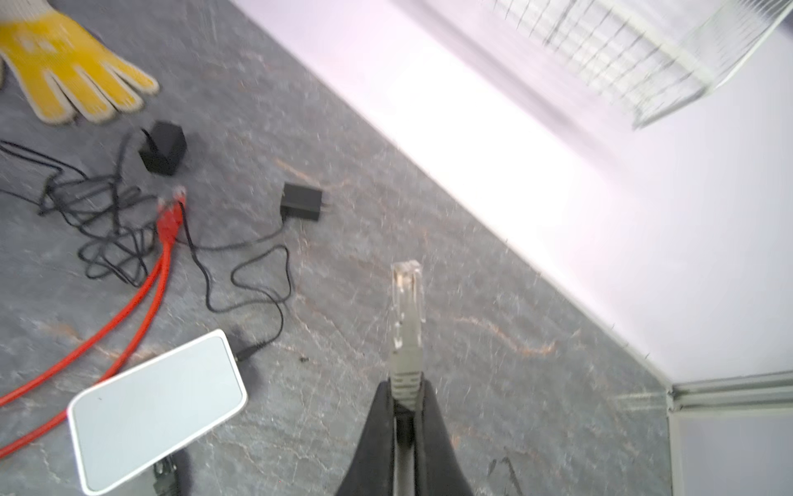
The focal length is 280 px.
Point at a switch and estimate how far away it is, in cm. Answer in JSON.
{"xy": [156, 408], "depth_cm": 22.2}
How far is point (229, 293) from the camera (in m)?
0.298
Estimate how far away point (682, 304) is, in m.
0.429
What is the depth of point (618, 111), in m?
0.352
